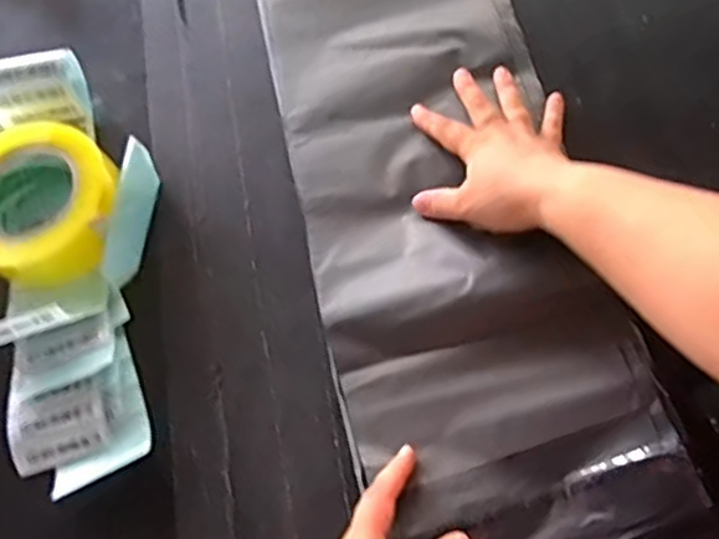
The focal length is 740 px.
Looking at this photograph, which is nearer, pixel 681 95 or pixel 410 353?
pixel 410 353

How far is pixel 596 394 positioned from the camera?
50.4cm

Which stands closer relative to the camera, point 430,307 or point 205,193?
point 430,307

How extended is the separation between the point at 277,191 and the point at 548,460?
0.30 meters

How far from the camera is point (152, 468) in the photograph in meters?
0.56

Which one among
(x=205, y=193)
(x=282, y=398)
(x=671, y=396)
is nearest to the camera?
(x=671, y=396)

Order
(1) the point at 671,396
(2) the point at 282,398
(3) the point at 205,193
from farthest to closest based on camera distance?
(3) the point at 205,193
(2) the point at 282,398
(1) the point at 671,396

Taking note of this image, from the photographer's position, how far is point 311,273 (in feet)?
1.93

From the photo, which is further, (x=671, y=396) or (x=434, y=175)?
(x=434, y=175)

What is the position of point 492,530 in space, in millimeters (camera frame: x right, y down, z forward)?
(89, 172, 488)

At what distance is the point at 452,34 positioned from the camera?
0.65 meters

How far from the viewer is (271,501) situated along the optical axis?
538 mm

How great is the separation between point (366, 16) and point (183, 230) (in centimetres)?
25.5

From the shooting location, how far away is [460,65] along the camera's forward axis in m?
0.63

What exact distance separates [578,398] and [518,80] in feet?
0.92

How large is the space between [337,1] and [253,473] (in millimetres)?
423

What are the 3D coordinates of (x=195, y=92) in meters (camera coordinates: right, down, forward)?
(-0.145, -0.161, 0.687)

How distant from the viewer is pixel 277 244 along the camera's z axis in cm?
61.1

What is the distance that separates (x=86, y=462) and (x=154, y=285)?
140mm

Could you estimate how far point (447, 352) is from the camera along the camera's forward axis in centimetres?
53.3

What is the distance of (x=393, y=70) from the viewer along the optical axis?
2.099 ft

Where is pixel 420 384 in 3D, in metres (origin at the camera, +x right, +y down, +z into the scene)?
(0.046, 0.082, 0.531)

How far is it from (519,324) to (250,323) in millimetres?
209
